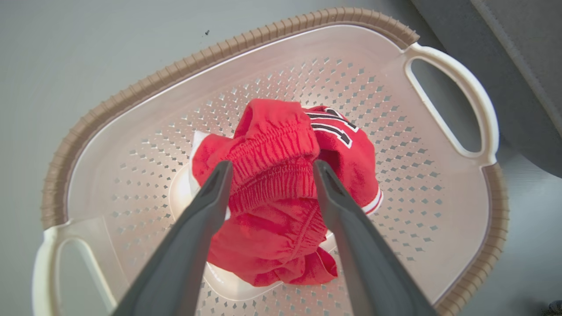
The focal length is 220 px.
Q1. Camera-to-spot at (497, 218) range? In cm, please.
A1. The camera is 15.5 cm from the spot at (497, 218).

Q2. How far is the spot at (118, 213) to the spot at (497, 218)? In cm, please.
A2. They're about 29.2 cm apart.

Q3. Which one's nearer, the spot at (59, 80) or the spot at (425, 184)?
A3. Pretty sure it's the spot at (425, 184).

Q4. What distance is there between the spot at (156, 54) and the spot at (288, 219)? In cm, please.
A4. The distance is about 31.8 cm.

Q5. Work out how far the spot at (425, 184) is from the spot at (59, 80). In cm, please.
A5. About 49.0 cm apart.

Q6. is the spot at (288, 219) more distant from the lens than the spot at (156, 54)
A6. No.

